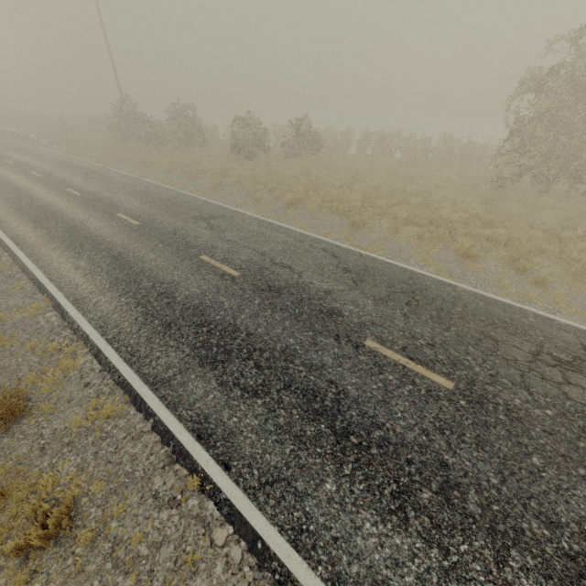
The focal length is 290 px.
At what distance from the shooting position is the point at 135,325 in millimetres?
6852

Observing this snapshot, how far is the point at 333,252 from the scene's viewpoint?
9516mm

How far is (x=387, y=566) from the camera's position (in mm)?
3422

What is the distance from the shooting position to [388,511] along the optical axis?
3830 mm

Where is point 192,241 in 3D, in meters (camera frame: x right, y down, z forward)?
(-3.48, -1.79, 10.16)

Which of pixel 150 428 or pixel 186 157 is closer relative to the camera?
pixel 150 428

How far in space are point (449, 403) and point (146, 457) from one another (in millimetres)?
5058

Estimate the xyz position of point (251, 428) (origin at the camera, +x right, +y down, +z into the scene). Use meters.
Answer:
(-0.68, 2.21, 4.79)

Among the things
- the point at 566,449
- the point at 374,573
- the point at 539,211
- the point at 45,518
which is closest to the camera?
the point at 374,573

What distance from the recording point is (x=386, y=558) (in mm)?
3477

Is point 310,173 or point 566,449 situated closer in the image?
point 566,449

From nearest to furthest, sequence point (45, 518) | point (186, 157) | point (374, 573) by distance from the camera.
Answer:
point (374, 573) → point (45, 518) → point (186, 157)

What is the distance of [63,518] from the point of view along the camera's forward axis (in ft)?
13.1

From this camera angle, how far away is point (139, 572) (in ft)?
11.7

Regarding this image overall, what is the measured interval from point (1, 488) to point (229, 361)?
3595 mm

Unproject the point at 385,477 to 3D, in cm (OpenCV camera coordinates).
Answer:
(131, 260, 414)

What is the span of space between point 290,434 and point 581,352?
241 inches

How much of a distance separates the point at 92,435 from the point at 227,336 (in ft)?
9.37

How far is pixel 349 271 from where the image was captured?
8508 millimetres

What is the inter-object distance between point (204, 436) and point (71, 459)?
6.93 feet

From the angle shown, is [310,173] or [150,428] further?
[310,173]

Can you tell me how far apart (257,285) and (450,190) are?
11.0m
